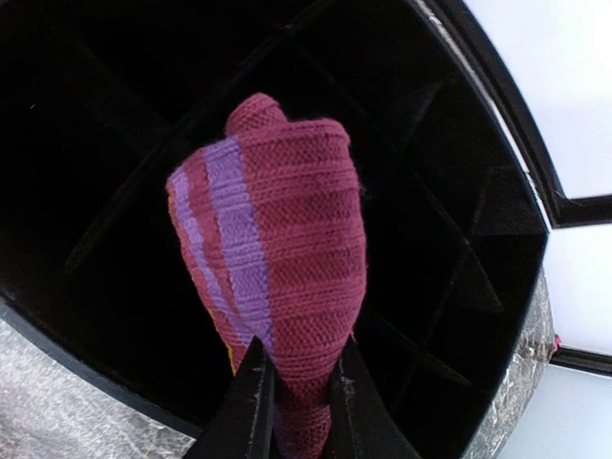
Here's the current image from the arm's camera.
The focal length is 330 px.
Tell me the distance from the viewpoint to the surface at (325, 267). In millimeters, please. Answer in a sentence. The surface at (325, 267) appears at a camera distance of 69 millimeters.
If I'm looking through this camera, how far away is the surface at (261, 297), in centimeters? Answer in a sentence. Relative to the camera, the surface at (261, 297) sits at a depth of 7 centimeters.
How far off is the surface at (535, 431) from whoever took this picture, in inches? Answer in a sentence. In camera coordinates, the surface at (535, 431) has a depth of 16 inches.
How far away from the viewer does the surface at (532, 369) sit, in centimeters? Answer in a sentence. Relative to the camera, the surface at (532, 369) sits at a depth of 40 centimeters.
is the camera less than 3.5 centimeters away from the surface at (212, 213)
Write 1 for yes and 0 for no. 0
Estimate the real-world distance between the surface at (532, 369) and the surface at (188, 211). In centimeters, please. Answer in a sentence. Measured in 3D, the distance from the surface at (532, 369) to the surface at (188, 211) is 56 centimeters.
